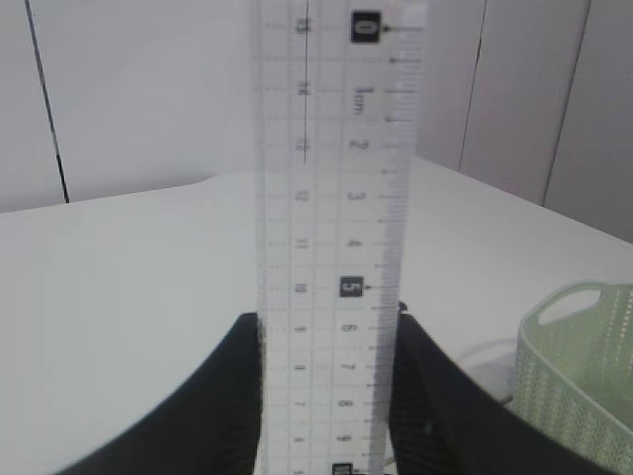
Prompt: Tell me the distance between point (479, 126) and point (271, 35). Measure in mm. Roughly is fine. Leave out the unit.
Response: 1065

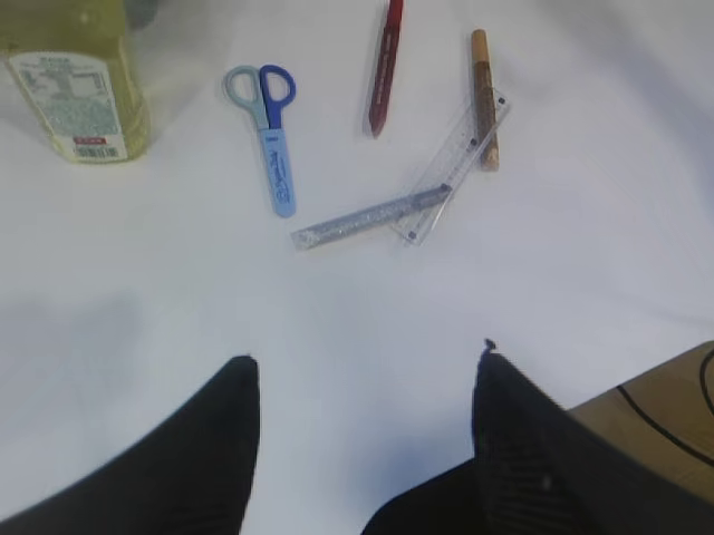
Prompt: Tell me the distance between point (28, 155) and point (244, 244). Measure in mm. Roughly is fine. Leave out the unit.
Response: 155

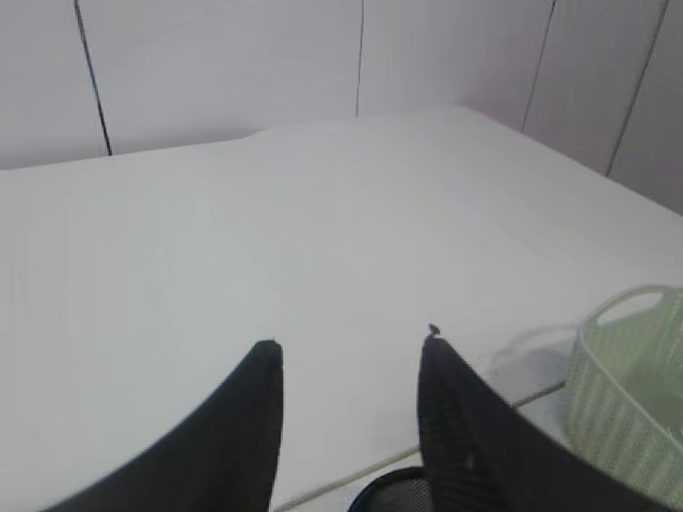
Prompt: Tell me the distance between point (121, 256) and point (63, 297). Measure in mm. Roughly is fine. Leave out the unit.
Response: 71

